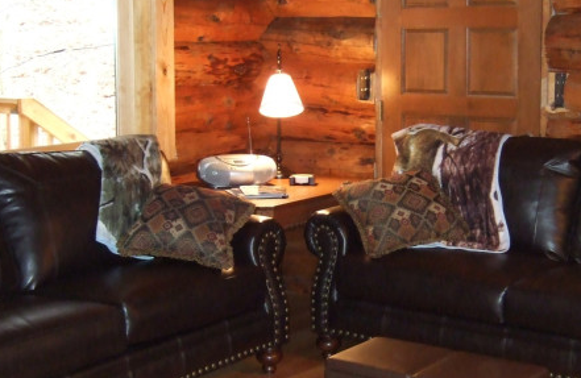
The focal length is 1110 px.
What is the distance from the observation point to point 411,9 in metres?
5.82

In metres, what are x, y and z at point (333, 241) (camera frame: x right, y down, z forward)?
(0.19, 0.23, 4.76)

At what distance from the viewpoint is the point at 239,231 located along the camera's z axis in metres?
4.59

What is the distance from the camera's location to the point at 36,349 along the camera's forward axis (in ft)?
12.0

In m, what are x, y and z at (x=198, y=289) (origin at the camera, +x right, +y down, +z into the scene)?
(-0.35, 0.38, 4.27)

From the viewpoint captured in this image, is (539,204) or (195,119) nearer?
(539,204)

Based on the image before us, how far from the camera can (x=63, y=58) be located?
5462 millimetres

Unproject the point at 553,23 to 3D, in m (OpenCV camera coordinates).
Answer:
(1.28, -0.81, 5.34)

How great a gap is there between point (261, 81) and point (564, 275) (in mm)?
2659

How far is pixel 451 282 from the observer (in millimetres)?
4422

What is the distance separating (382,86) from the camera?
19.7 ft

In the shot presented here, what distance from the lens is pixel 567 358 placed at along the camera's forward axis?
13.7 ft

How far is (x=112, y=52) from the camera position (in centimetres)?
569

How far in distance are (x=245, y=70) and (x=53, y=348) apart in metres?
2.96

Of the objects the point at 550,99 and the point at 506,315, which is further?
the point at 550,99

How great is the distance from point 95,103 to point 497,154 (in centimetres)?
208

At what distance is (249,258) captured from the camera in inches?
179

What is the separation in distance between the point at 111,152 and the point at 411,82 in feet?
6.31

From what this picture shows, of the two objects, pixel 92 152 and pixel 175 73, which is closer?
pixel 92 152

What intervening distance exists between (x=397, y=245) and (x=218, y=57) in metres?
1.96

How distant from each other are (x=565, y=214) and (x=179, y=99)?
223 cm
